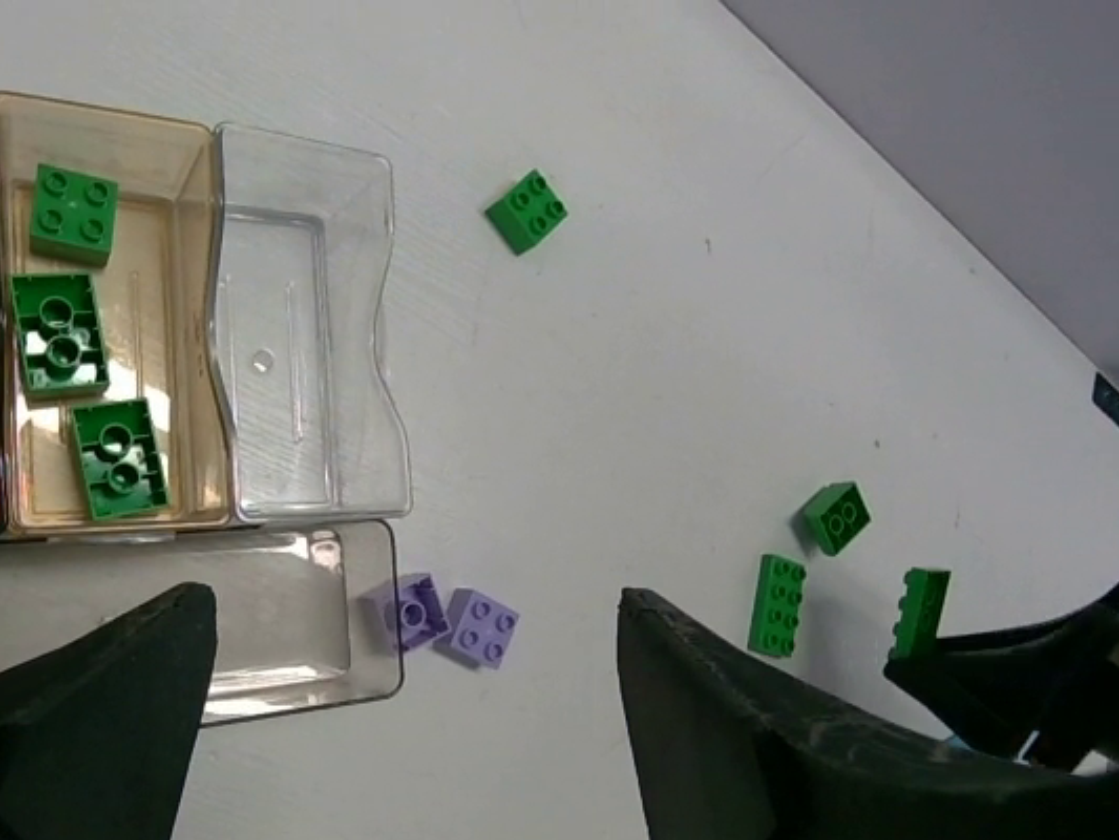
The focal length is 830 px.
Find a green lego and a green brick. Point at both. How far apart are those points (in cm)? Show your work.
Green lego: pixel (72, 221), depth ≈ 34.0 cm
Green brick: pixel (114, 431), depth ≈ 34.5 cm
Gap across the image ≈ 8.8 cm
Depth gap = 34.5 - 34.0 = 0.5 cm
Total distance = √(gap across the image² + depth gap²) = √(8.8² + 0.5²) = 8.8 cm
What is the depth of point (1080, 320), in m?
0.724
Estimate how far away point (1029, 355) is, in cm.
71.4
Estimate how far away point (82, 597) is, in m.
0.355
